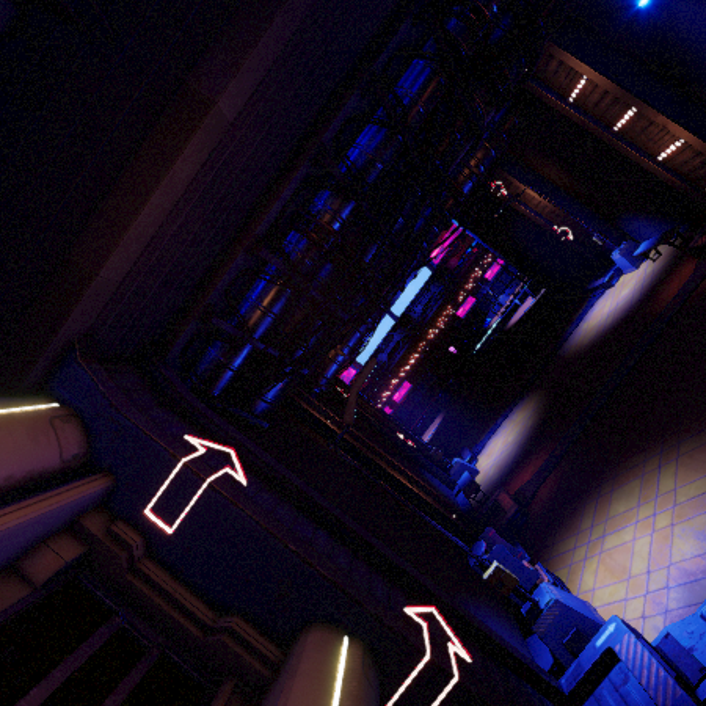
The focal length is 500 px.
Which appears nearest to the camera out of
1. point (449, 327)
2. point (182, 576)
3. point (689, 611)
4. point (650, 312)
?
point (182, 576)

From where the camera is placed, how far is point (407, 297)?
41.8 m

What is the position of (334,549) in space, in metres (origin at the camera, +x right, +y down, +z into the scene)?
(-0.29, 3.01, 7.57)

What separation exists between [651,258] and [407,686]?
19324 millimetres

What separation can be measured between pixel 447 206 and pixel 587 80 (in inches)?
229

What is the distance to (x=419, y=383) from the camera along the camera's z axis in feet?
185

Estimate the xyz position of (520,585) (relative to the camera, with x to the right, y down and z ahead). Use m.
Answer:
(3.34, 4.69, 10.07)

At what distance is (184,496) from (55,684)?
2298 millimetres

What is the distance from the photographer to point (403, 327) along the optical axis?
43279 millimetres

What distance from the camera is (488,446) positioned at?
2313 cm

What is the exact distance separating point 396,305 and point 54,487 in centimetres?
3696

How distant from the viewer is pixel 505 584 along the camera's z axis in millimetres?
8994

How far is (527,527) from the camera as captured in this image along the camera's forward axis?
14103mm

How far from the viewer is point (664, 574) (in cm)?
852

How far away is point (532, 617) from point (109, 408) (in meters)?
7.98

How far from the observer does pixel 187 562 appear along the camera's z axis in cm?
624

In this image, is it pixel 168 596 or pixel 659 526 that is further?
pixel 659 526

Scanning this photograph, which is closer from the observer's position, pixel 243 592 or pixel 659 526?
pixel 243 592

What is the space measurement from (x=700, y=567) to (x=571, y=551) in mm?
3636

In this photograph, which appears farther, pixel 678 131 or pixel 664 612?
pixel 678 131

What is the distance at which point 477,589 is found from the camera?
11526 mm

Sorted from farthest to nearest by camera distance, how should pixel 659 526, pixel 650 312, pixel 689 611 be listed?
pixel 650 312
pixel 659 526
pixel 689 611

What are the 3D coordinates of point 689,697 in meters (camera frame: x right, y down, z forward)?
(4.10, 4.21, 6.15)
